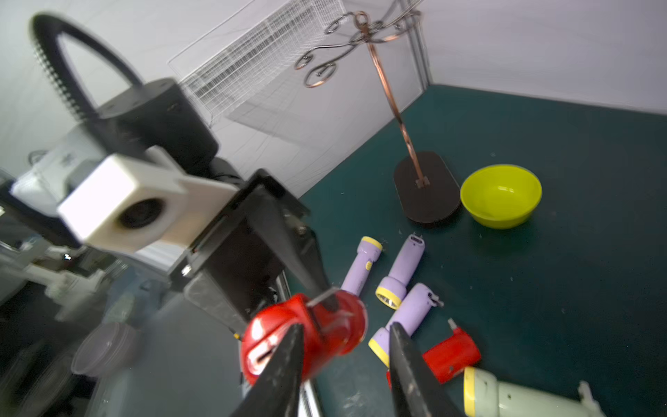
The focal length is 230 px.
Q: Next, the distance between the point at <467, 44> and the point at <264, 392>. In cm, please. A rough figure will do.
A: 82
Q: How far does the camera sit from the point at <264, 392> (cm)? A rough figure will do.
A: 7
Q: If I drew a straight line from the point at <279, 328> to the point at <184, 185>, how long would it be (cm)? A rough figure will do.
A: 8
